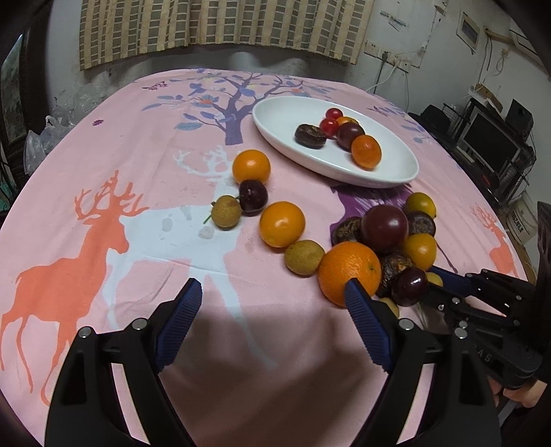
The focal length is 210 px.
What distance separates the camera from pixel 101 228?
14.3 centimetres

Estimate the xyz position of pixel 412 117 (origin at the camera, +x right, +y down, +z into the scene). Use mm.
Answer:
(869, -674, 974)

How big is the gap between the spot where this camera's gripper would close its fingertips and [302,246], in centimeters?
3.4

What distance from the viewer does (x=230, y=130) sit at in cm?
28.0

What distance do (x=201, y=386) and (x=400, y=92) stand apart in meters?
1.50

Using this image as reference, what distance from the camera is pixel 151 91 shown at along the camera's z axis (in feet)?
1.18

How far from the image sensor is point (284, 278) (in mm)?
152

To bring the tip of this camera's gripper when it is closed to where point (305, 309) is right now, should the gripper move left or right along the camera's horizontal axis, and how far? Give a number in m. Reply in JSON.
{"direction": "right", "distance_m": 0.023}

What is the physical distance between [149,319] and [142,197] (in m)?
0.14

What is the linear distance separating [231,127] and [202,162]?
9.8 cm

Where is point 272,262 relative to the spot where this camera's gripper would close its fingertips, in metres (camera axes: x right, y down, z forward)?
(0.000, -0.007, 0.029)

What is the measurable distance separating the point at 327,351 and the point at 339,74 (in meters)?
1.23

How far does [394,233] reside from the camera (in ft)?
0.45

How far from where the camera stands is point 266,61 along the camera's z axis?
0.81m

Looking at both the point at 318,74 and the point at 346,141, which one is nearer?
the point at 346,141

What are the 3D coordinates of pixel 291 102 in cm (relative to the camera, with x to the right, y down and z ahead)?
(3.4, -22.0, 33.2)

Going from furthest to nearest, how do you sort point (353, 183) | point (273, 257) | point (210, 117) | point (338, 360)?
point (210, 117), point (353, 183), point (273, 257), point (338, 360)

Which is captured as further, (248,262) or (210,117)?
(210,117)

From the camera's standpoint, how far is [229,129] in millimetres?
281

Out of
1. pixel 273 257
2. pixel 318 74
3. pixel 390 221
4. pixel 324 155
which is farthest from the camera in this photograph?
pixel 318 74

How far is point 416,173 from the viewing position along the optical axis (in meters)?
0.22

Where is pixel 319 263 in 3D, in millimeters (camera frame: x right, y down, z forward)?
(32, 26, 142)

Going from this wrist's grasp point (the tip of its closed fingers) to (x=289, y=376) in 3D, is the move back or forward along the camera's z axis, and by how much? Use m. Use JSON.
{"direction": "back", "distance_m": 0.025}

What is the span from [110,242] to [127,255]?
0.02m

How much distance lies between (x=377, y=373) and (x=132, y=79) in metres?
1.33

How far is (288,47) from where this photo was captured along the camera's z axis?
72.6cm

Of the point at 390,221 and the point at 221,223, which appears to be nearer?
the point at 390,221
